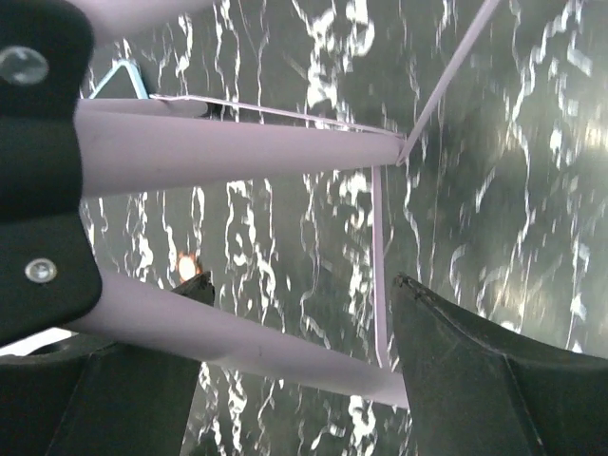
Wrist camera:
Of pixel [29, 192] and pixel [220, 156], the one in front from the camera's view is pixel [29, 192].
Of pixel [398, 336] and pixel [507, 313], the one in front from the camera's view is pixel [398, 336].
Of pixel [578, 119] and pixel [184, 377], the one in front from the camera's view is pixel [184, 377].
